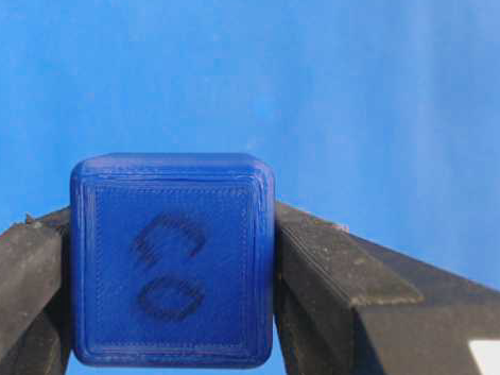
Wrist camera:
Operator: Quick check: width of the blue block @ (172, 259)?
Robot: 3.8 cm.
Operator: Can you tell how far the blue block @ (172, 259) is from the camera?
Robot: 12.8 cm.
